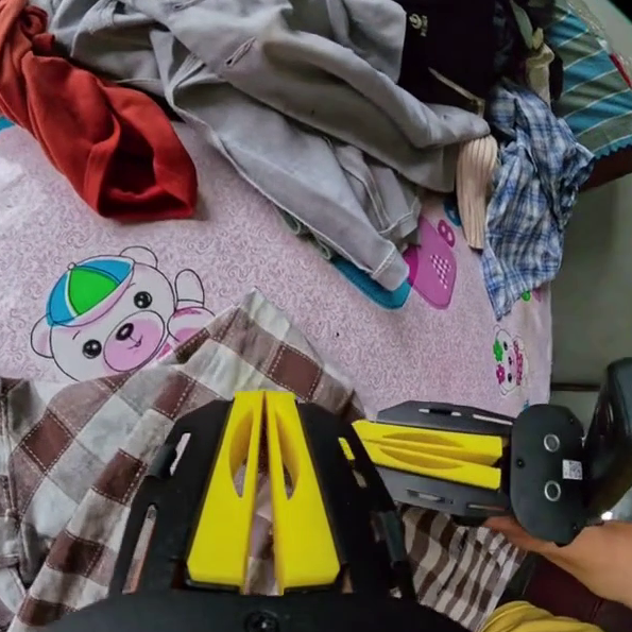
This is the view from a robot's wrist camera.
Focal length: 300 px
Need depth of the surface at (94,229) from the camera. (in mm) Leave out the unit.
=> 195
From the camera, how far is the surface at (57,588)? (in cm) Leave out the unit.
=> 7.8
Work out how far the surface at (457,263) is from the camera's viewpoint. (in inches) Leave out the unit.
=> 17.7
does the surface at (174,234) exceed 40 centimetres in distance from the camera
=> nope
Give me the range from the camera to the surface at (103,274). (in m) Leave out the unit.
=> 0.190
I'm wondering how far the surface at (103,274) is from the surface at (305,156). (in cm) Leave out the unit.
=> 20.7
